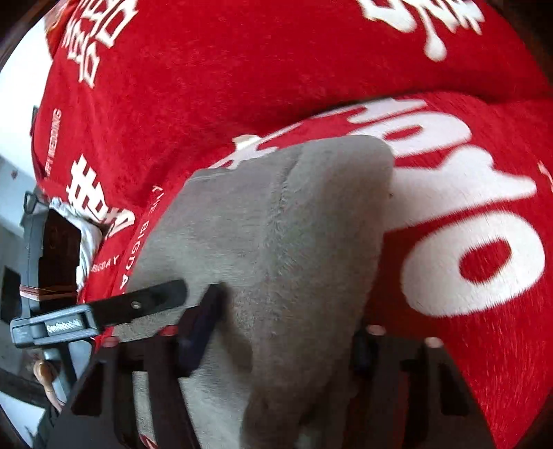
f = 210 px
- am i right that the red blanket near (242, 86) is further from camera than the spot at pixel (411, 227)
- Yes.
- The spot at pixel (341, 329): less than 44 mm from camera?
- No.
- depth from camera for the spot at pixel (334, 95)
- 203 mm.
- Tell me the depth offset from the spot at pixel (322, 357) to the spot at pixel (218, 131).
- 192 mm.
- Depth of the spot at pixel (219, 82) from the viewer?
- 197 mm.
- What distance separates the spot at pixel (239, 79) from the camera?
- 193 mm.
